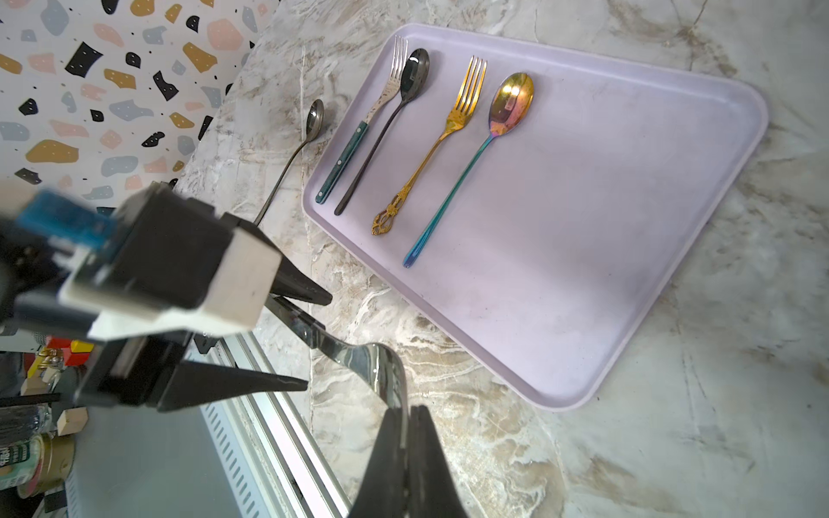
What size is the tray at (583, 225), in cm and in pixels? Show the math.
Physical size ≈ 39.3 cm
Opposite edges: (372, 67), (677, 268)
Apparent size = sqrt((677 - 372)^2 + (268 - 67)^2) = 365 px
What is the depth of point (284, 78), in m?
0.502
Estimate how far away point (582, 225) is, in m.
0.245
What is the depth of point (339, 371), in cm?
32.8
